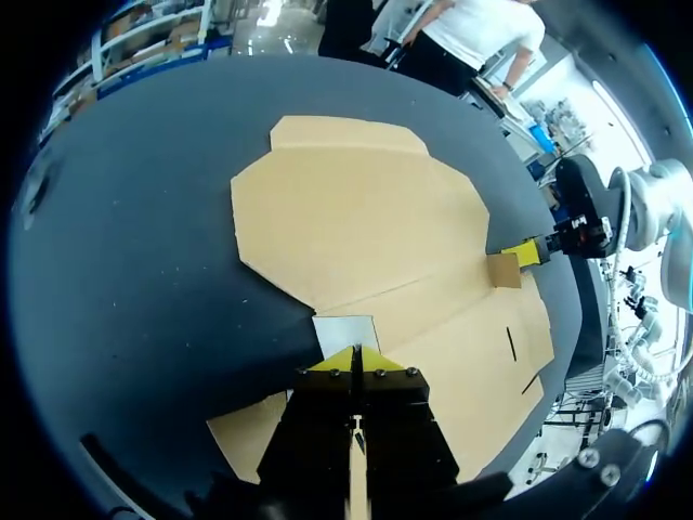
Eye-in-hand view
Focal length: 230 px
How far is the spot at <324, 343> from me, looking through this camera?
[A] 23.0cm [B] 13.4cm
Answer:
[B] 13.4cm
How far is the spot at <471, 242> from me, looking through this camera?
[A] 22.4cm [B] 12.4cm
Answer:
[A] 22.4cm
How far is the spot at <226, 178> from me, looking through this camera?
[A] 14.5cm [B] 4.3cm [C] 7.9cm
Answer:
[A] 14.5cm
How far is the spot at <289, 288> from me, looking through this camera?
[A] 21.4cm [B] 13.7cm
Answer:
[B] 13.7cm
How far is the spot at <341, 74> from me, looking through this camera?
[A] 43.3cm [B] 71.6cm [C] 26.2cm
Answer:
[C] 26.2cm
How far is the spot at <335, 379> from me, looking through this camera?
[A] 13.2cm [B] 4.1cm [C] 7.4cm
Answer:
[C] 7.4cm
